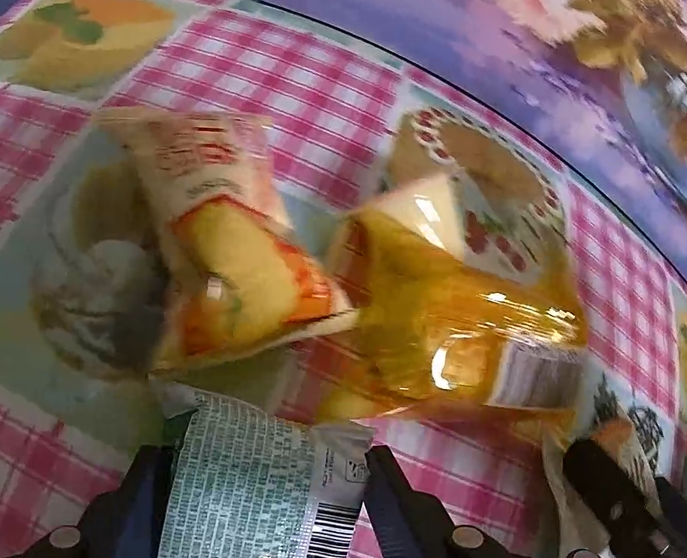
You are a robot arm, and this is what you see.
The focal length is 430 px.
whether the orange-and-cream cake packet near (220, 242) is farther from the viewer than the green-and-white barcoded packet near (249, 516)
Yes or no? yes
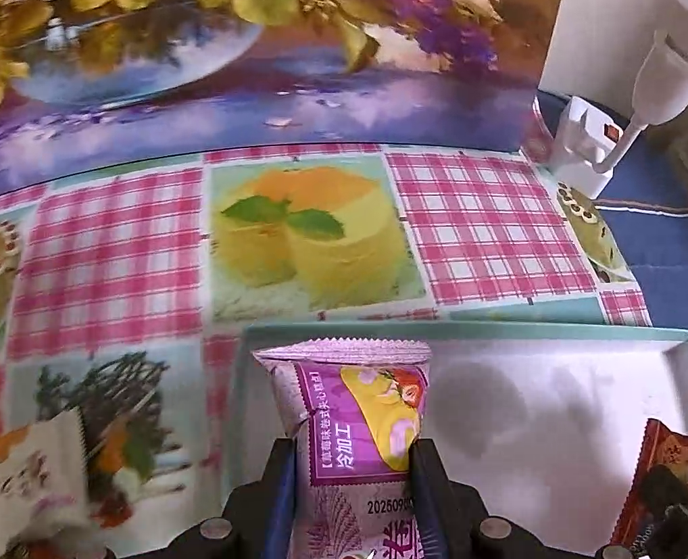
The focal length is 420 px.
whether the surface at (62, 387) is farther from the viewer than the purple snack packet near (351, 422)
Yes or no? yes
